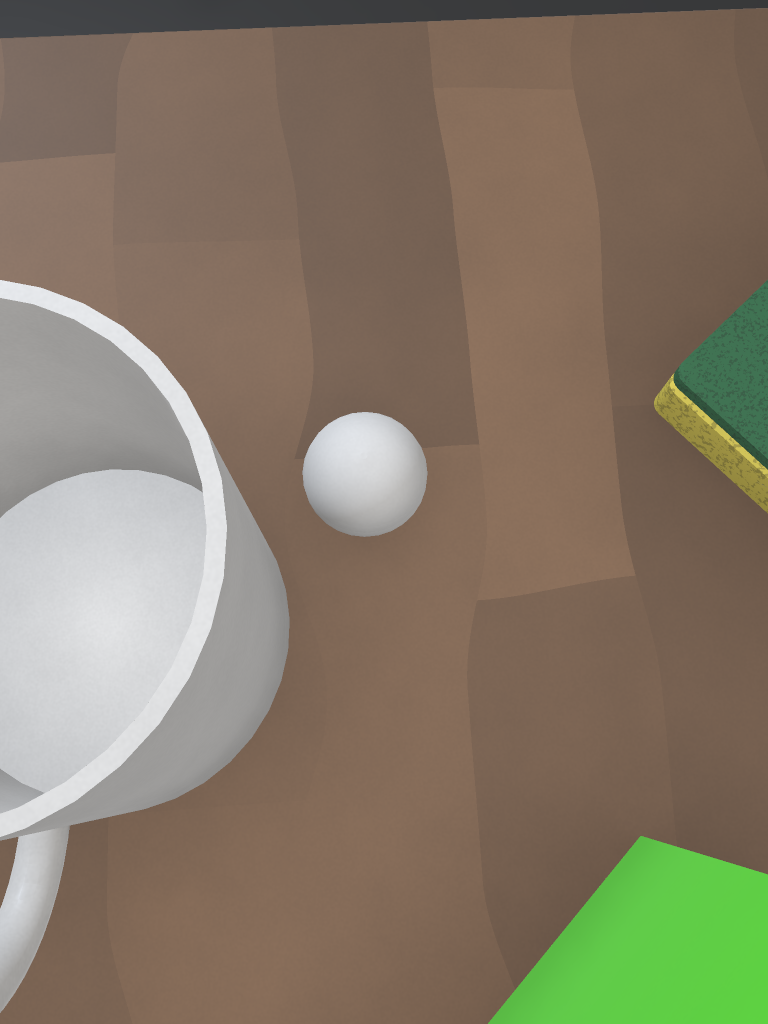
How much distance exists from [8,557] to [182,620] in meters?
0.046

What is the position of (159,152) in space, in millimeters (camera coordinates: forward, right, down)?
(270, -63, -101)

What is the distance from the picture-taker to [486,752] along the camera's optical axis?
230 millimetres

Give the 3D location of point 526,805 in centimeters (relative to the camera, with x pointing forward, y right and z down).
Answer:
(22.7, 3.4, 6.9)

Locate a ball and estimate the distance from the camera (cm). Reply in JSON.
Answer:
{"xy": [365, 474], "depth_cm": 21.6}

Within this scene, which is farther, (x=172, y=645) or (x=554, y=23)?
(x=554, y=23)

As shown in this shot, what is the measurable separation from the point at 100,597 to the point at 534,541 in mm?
108

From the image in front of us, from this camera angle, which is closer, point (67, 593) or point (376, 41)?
point (67, 593)

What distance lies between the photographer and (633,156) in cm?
27.0

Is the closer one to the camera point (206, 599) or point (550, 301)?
point (206, 599)

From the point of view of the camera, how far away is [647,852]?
211 millimetres

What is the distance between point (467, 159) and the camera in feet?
0.885

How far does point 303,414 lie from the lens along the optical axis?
0.251 m

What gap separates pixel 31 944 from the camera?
0.621 ft

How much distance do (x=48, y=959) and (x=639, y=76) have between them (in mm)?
278

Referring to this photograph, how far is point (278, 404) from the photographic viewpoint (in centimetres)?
25.1

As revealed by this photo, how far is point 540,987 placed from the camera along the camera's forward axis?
0.666ft

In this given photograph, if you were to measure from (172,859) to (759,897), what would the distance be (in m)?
0.133
